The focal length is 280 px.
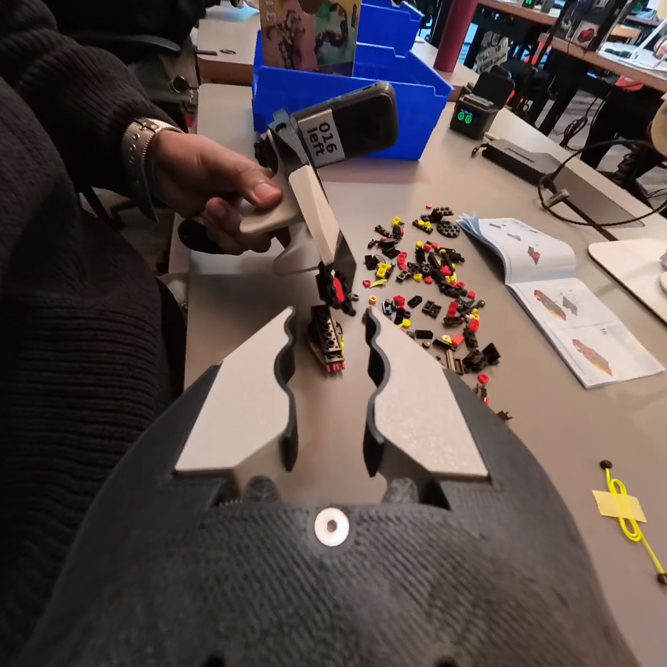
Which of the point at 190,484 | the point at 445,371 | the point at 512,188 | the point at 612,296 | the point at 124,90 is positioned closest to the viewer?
the point at 190,484

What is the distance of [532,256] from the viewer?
338mm

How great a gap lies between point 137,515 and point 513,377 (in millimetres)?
289

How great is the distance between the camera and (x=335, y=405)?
0.731 ft

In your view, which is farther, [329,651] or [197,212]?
[197,212]

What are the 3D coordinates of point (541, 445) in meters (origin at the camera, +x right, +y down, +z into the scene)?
(0.166, 0.090, 0.224)

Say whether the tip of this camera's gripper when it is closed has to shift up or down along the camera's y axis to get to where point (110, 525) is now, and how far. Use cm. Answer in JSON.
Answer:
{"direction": "down", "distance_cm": 5.1}

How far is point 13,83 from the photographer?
206 millimetres

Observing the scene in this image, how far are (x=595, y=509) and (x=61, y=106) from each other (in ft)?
1.650

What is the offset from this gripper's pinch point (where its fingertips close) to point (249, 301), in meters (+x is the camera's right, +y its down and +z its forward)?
(-0.081, -0.016, 0.119)

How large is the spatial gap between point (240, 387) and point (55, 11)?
115.5 centimetres

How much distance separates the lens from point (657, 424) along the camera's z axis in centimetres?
24.8

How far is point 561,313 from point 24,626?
0.454m

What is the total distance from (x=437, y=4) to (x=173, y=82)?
14.644 feet

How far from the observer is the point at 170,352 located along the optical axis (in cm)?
22.7

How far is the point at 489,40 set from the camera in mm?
2497

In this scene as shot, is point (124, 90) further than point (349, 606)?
Yes

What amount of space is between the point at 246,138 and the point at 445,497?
1.874 feet

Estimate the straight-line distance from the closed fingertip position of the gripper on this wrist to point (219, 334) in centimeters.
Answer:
13.9

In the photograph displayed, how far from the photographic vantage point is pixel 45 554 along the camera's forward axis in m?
0.126

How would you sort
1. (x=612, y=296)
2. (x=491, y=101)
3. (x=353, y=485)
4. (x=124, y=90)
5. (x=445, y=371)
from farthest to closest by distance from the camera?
1. (x=491, y=101)
2. (x=612, y=296)
3. (x=124, y=90)
4. (x=353, y=485)
5. (x=445, y=371)

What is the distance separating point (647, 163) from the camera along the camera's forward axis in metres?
1.432

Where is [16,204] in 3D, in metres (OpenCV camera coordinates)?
(-0.155, -0.063, 0.137)

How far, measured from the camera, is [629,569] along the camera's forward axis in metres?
0.182

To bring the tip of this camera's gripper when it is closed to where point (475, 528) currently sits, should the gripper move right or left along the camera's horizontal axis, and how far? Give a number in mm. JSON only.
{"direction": "right", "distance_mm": 25}

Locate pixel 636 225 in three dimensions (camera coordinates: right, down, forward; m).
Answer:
(0.496, -0.177, 0.458)
